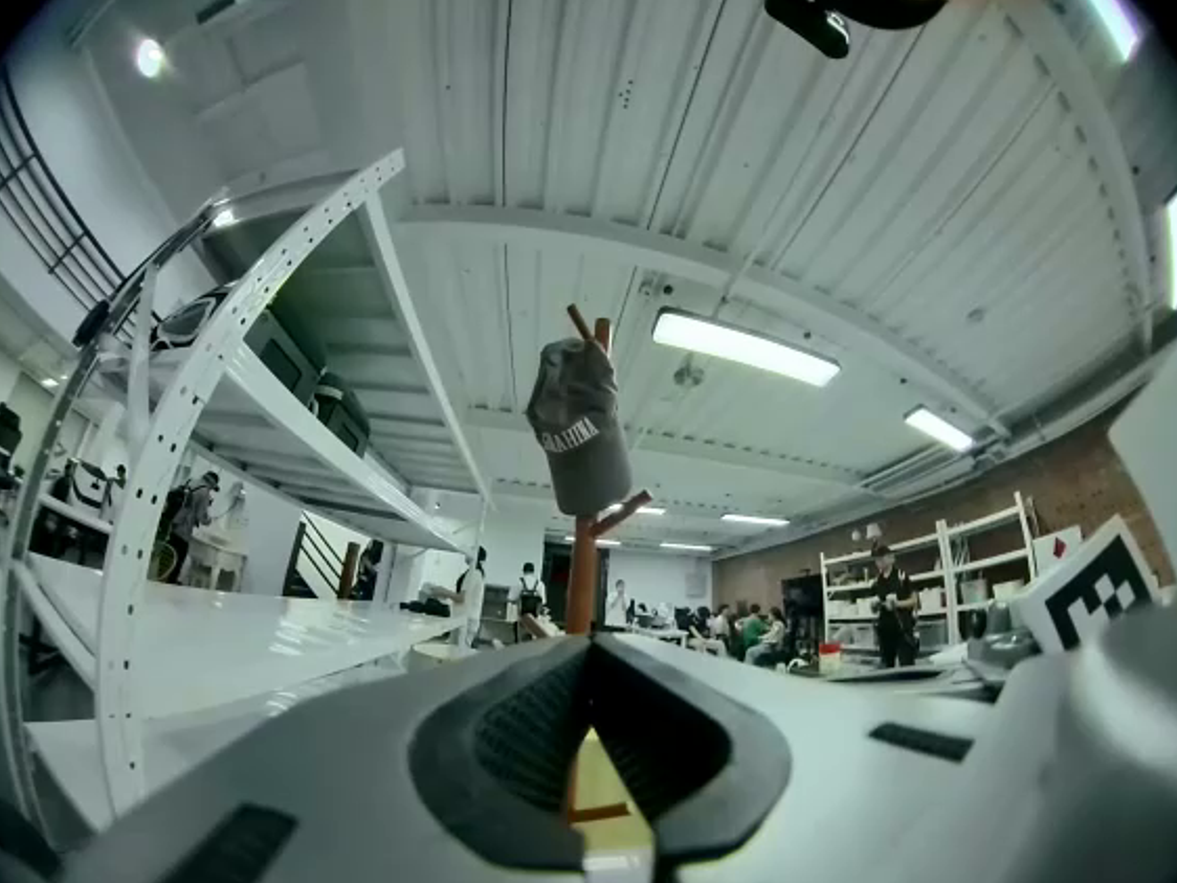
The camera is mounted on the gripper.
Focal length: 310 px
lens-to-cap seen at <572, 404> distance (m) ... 0.385
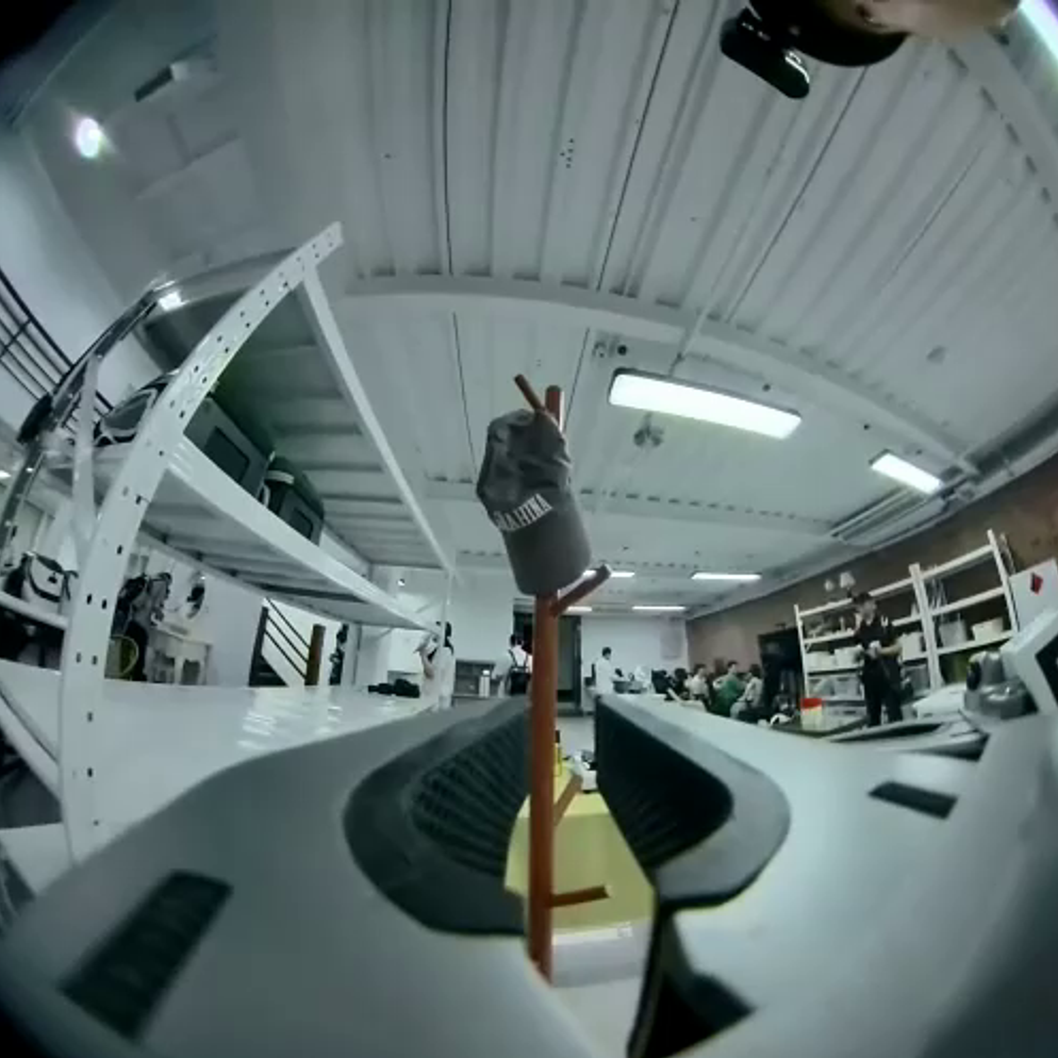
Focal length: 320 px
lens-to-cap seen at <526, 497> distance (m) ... 0.373
